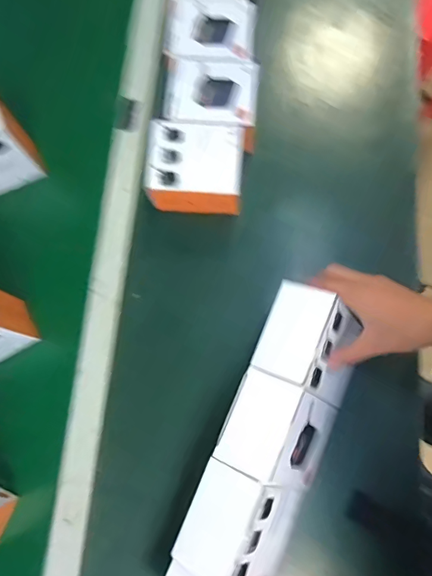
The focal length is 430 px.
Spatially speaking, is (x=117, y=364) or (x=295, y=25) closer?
(x=117, y=364)

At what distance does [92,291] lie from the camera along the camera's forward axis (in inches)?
22.57

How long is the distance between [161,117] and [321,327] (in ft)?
1.125

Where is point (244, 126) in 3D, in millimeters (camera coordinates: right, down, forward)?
(38, -208, 554)

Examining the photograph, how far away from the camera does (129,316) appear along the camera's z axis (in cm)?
58.4

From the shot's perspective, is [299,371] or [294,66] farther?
[294,66]

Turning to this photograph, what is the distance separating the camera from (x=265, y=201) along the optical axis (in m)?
0.612

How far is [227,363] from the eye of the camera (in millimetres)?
607

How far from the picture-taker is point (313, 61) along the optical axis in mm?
626

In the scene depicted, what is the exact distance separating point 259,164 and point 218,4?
0.222m

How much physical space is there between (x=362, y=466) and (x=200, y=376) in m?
0.239

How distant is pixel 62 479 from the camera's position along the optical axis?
1.740ft

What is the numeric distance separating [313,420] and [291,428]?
67 mm

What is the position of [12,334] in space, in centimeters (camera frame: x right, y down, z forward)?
(-23.8, 5.6, 51.0)

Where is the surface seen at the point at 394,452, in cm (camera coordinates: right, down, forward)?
(23.3, 21.5, 53.9)

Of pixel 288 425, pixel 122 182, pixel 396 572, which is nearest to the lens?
pixel 288 425

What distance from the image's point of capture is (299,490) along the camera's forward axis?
45.8cm

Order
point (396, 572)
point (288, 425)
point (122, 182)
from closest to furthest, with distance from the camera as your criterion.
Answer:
point (288, 425), point (396, 572), point (122, 182)

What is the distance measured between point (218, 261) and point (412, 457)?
1.220 feet

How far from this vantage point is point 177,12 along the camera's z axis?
0.597 meters

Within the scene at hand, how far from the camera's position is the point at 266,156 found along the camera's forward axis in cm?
61.1

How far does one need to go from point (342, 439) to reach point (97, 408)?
0.319 m

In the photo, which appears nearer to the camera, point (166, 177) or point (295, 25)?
point (166, 177)
